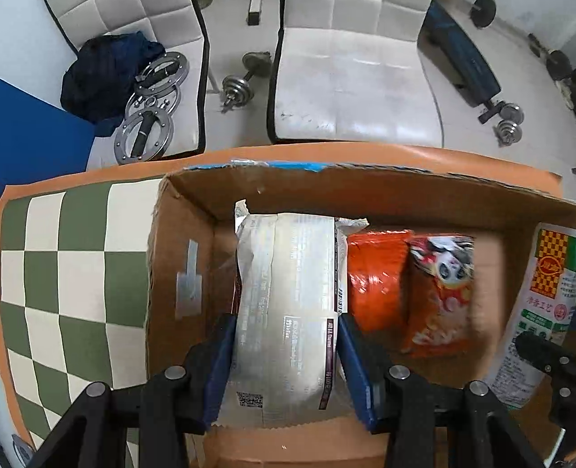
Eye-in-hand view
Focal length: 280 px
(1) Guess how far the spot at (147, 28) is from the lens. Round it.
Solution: The camera is 53 cm from the spot at (147, 28).
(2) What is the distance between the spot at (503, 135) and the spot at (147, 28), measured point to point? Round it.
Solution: roughly 154 cm
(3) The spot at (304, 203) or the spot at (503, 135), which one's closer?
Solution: The spot at (304, 203) is closer.
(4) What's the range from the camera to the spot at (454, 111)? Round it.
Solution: 106 cm or so.
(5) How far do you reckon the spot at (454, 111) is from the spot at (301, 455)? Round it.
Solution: Around 141 cm.
